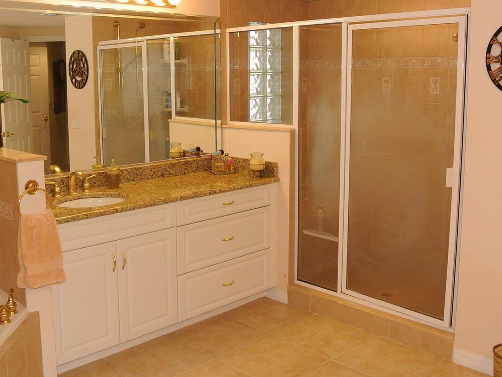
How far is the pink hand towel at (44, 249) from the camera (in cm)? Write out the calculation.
Endpoints: (32, 214), (42, 287)
True size ~ 34.1 cm
Size in pixels = sqrt((42 - 32)**2 + (287 - 214)**2) = 74 px
Focal length ~ 560 px
Depth = focal length * true size / size in pixels = 560 * 34.1 / 74 = 258.1 cm
